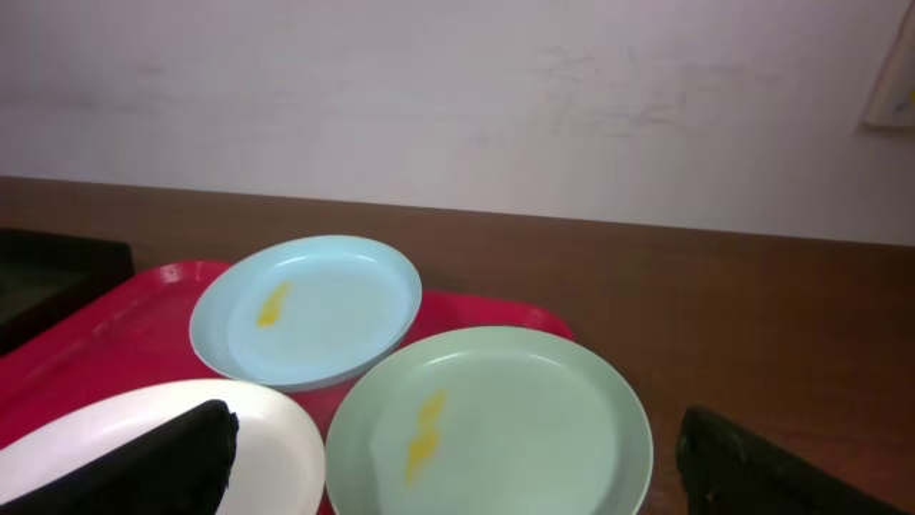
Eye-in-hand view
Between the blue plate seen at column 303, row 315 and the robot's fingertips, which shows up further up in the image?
The blue plate seen at column 303, row 315.
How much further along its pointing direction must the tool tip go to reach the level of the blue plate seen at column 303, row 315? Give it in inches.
10.7 in.
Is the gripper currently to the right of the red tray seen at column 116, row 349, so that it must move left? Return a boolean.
True
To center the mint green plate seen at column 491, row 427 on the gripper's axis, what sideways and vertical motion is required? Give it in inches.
Right by 0.9 in, down by 6.0 in.
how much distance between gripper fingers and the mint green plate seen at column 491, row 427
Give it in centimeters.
21.6 cm.
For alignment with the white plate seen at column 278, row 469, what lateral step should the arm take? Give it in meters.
Left by 0.105 m.
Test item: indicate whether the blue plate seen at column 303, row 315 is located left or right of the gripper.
Left.
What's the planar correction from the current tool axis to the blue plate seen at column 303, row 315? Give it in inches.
Left by 5.2 in, down by 5.6 in.
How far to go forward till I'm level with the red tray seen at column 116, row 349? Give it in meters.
0.235 m.
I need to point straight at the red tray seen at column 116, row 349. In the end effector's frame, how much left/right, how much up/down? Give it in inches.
Left by 10.9 in, down by 6.1 in.
